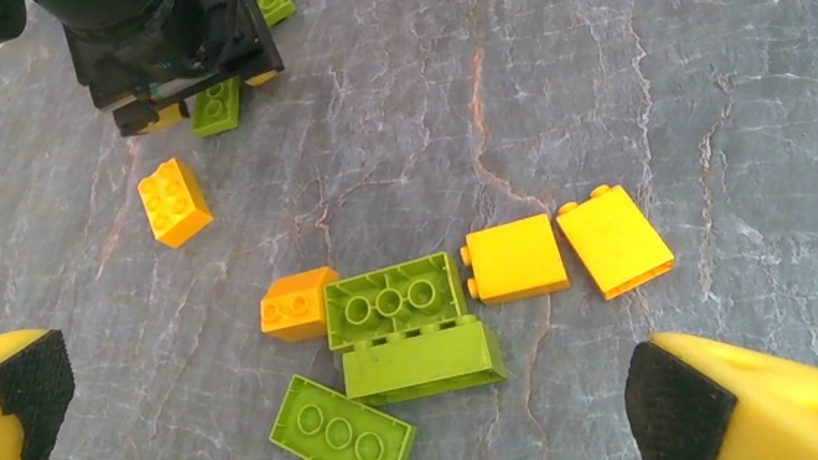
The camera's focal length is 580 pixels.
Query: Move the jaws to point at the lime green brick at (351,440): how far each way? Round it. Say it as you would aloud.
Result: right zero inches, then down six inches
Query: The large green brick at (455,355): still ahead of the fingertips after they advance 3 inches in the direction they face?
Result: yes
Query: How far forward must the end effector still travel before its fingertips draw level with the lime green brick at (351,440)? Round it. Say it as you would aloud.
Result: four inches
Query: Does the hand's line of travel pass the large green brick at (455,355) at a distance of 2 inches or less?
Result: no
